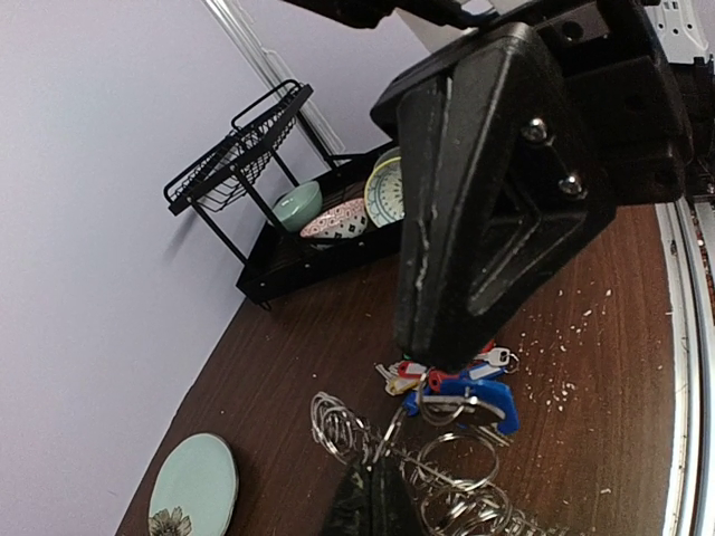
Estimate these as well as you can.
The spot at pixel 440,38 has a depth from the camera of 4 in.
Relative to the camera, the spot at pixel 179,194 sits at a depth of 20 in.
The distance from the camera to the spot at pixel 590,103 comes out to 3 in.
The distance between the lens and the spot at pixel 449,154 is 3 in.
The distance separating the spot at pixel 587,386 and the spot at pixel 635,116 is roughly 11 in.
